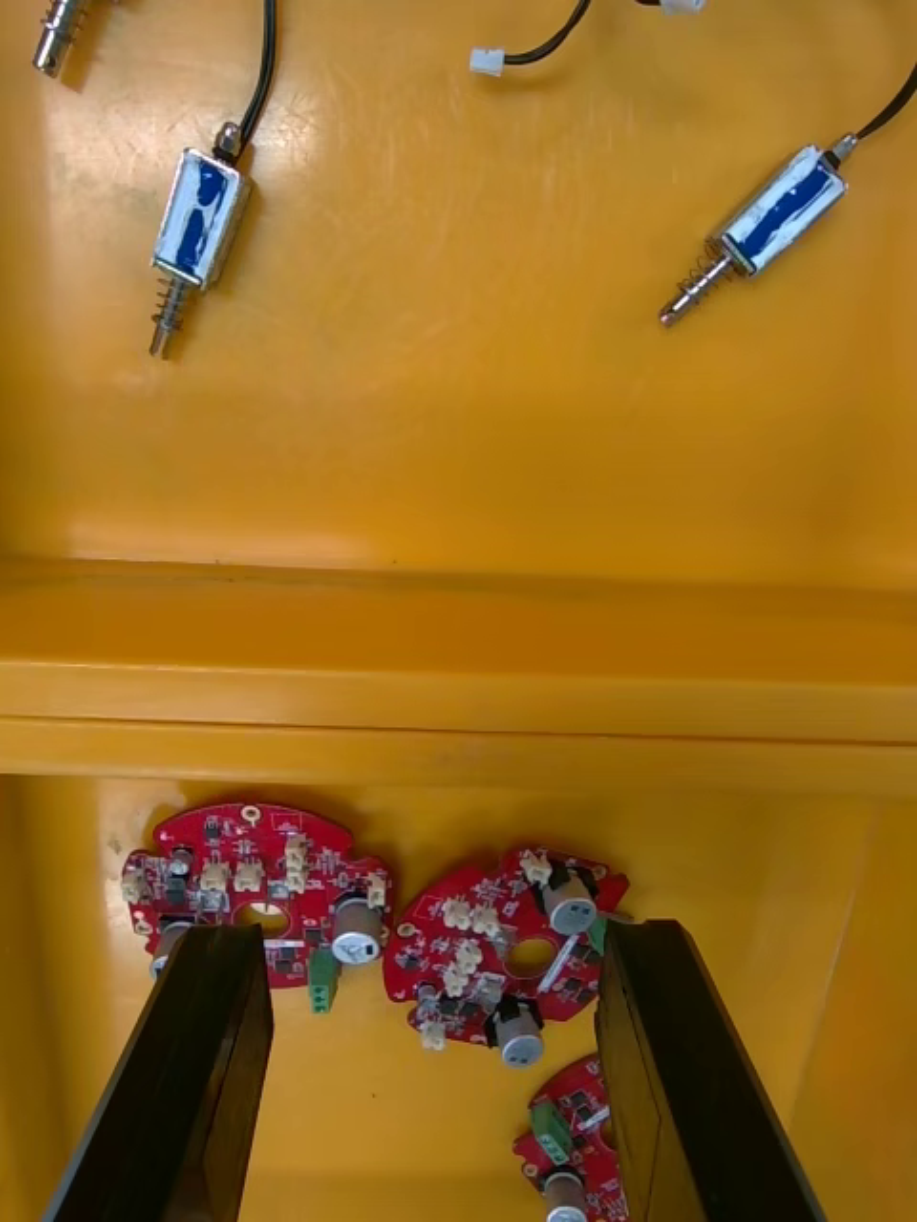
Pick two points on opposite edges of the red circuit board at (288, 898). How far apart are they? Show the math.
Physical size ≈ 9.0 cm
Opposite edges: (131, 855), (388, 926)
Size in pixels = √((388 - 131)² + (926 - 855)²) = 267 px
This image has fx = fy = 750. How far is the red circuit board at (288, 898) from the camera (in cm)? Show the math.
Depth = focal length · physical size / size in pixels = 750 · 9.0 / 267 = 25.3 cm
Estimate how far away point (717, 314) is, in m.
0.213
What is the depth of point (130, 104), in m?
0.193
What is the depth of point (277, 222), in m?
0.203
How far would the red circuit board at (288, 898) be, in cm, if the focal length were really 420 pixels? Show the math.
Depth = focal length · physical size / size in pixels = 420 · 9.0 / 267 = 14.2 cm
